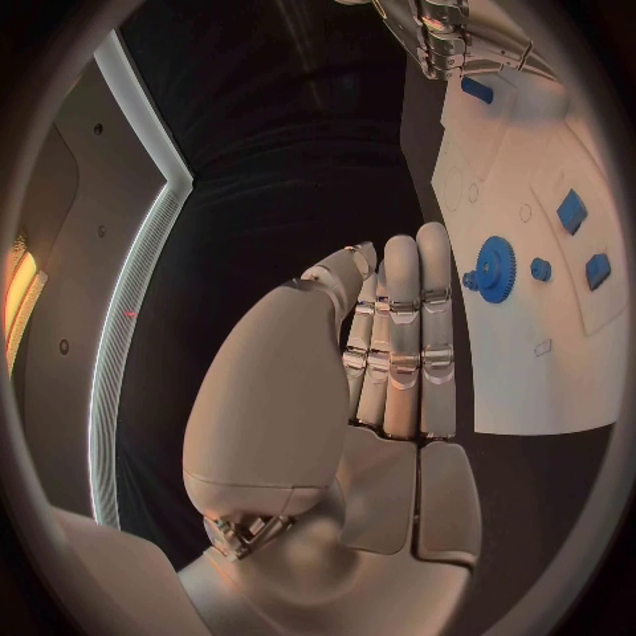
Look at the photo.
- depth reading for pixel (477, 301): 186 mm
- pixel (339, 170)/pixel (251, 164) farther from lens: pixel (251, 164)
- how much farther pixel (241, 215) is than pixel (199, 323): 152 mm
